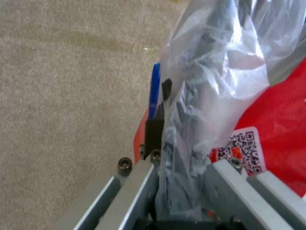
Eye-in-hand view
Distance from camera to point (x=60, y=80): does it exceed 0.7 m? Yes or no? No
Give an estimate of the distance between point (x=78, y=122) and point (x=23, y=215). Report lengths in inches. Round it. That's roughly 7 in.
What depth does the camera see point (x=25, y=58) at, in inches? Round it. Looks like 15 in.
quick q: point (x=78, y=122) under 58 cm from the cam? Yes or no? Yes
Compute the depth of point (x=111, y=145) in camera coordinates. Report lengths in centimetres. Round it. I'd say 43 cm.
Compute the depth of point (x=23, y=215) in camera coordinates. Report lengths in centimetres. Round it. Somewhere near 31 cm.
